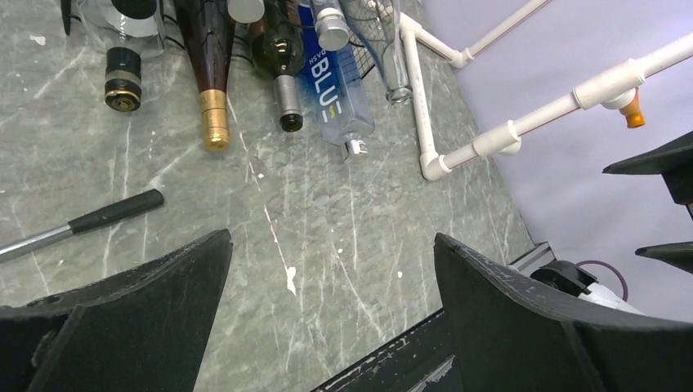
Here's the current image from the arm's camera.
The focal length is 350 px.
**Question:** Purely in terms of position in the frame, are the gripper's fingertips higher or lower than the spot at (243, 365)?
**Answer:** In the frame, the gripper's fingertips appear higher than the spot at (243, 365).

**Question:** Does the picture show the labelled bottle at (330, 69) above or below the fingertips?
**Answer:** The labelled bottle at (330, 69) appears above the fingertips in the picture.

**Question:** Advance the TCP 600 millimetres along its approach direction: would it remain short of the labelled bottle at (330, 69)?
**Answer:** no

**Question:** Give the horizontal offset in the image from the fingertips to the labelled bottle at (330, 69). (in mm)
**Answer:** The side-to-side move that centers the gripper on the labelled bottle at (330, 69) is 18 millimetres left.

